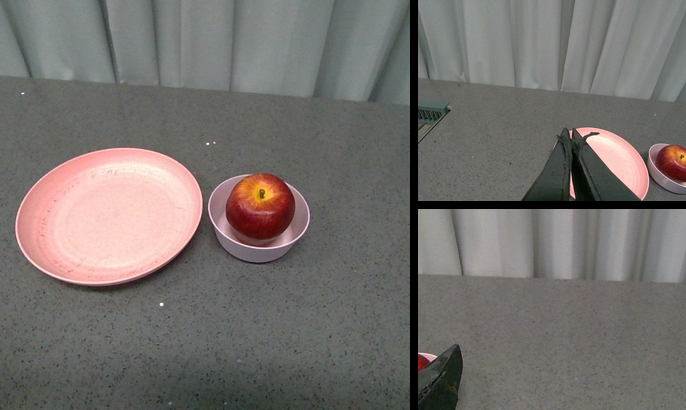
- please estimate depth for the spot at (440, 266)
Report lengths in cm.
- 73.8 cm.
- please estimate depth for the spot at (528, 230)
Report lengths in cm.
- 68.2 cm.
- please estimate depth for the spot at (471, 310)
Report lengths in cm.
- 62.9 cm.
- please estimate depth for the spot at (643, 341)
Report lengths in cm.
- 54.8 cm.
